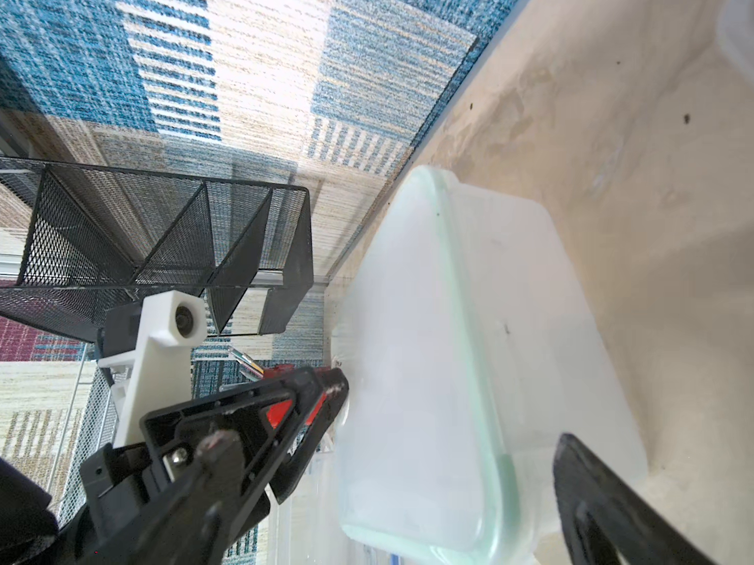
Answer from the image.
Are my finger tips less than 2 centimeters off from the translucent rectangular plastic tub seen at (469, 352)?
No
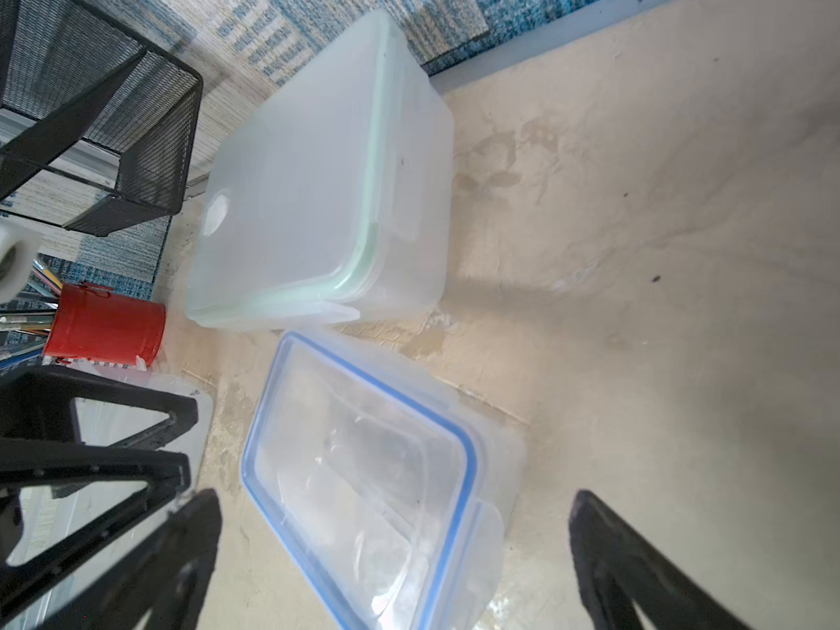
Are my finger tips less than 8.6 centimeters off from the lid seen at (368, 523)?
Yes
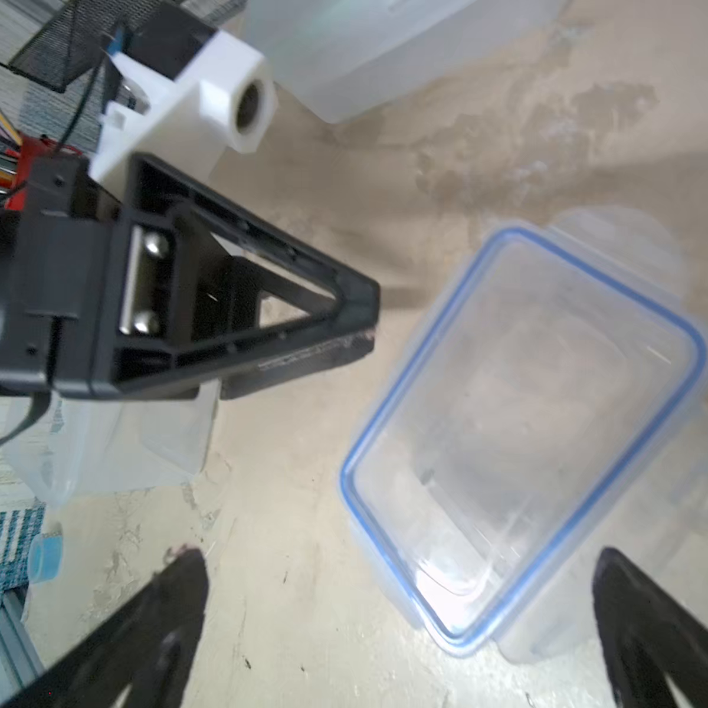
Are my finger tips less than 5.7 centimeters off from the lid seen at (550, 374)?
No
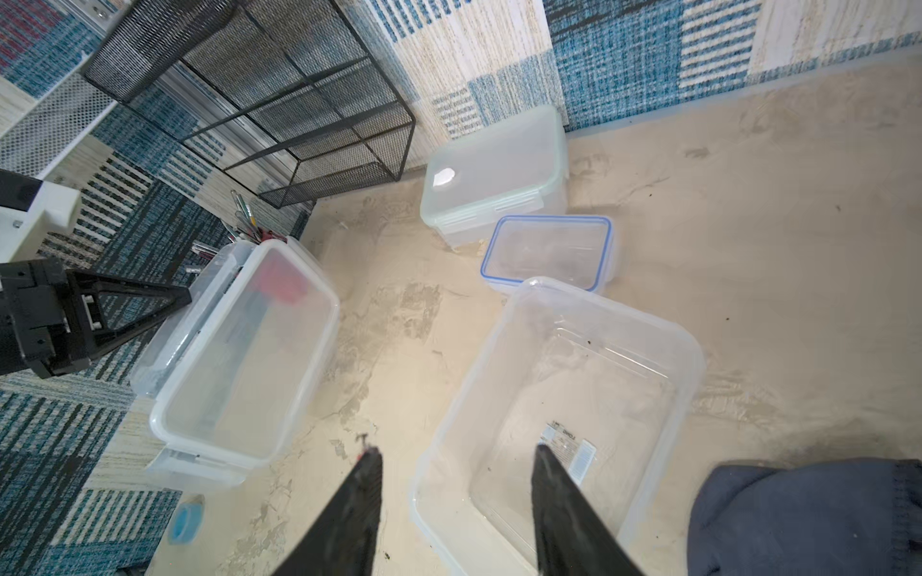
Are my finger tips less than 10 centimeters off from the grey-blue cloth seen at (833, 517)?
No
